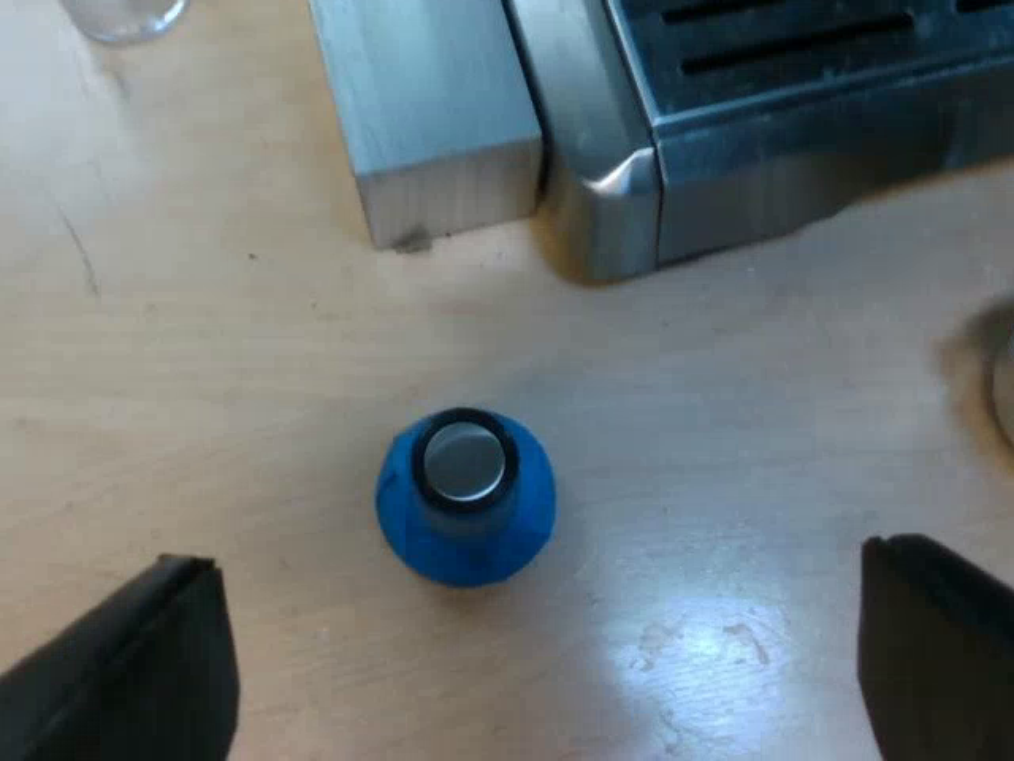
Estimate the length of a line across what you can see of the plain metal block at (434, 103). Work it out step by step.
Actual size: about 5.0 cm
Opposite edges: (341, 128), (525, 80)
Size in pixels = sqrt((525 - 341)^2 + (128 - 80)^2) = 190 px
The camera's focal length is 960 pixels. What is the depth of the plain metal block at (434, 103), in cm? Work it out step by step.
Distance = focal length * actual size / size in pixels = 960 * 5.0 / 190 = 25.3 cm
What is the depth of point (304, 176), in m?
0.303
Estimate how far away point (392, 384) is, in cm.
28.8
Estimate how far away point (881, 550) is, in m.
0.114
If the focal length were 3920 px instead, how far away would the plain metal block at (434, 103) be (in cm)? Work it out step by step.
Distance = focal length * actual size / size in pixels = 3920 * 5.0 / 190 = 103.2 cm
